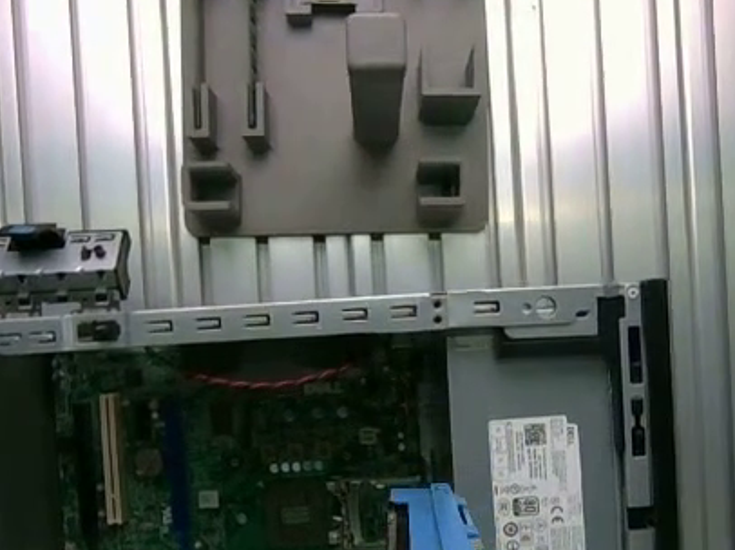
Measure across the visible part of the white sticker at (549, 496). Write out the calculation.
Physical span ≈ 4.1 cm
Edge pixels: (495, 500), (581, 495)
Apparent span = √((581 − 495)² + (500 − 495)²) = 86 px
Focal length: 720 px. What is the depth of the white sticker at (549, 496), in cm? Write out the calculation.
Distance from the camera = focal length × physical span ÷ apparent span = 720 × 4.1 ÷ 86 = 34.3 cm
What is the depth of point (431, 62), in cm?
48.3
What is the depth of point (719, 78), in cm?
49.6
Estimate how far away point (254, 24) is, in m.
0.471
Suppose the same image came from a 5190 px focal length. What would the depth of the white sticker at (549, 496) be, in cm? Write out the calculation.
Distance from the camera = focal length × physical span ÷ apparent span = 5190 × 4.1 ÷ 86 = 247.4 cm
